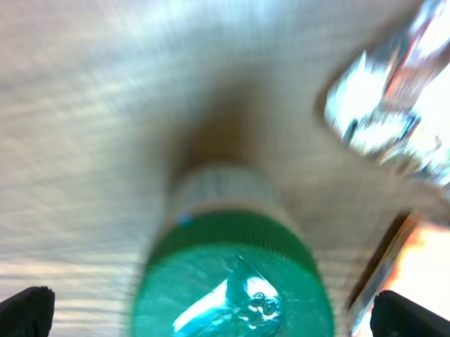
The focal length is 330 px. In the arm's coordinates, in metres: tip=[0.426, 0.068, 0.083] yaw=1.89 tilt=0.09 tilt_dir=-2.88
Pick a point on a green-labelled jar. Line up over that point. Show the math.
Green-labelled jar: at (231, 307)
Spot straight below the gripper: (213, 295)
Error right in the image ~ 0.006 m
Error up in the image ~ -0.005 m
Image right, in the arm's axes = (cos(yaw), sin(yaw)) = (cos(1.89), sin(1.89)) = (-0.314, 0.949)
Image up, in the arm's axes = (-sin(yaw), cos(yaw)) = (-0.949, -0.314)
Move = error right * image right + error up * image up = 0.006 * (-0.314, 0.949) + (-0.005) * (-0.949, -0.314) = (0.003, 0.007) m
Target = tip + move = (0.426, 0.068) + (0.003, 0.007) = (0.429, 0.075) m
Length of the move = sqrt(0.003**2 + 0.007**2) = 0.008 m
Lined up to begin with (within 0.02 m)? 0.008 < 0.02, so yes
